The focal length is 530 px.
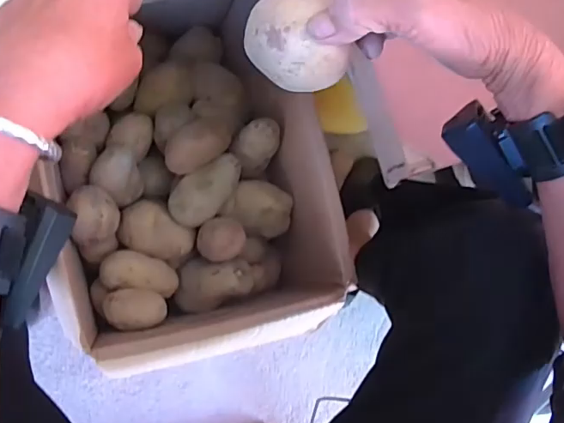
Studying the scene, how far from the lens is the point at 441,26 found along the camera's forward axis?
233 millimetres

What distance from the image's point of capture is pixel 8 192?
0.628 feet

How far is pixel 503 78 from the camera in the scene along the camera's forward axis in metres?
0.26

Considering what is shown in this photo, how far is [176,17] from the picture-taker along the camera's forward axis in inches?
26.85

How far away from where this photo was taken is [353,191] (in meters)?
0.76

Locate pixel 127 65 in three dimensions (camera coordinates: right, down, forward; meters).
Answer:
(-0.072, -0.071, 0.237)

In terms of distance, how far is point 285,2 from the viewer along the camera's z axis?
0.894 feet

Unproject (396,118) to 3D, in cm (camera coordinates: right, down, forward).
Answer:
(8.4, -6.8, 37.6)

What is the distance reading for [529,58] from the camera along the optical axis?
0.24 meters

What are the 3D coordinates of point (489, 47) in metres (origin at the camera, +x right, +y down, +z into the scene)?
(0.105, -0.082, 0.241)

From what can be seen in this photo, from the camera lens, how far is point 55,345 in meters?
0.66

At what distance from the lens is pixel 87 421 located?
2.144ft
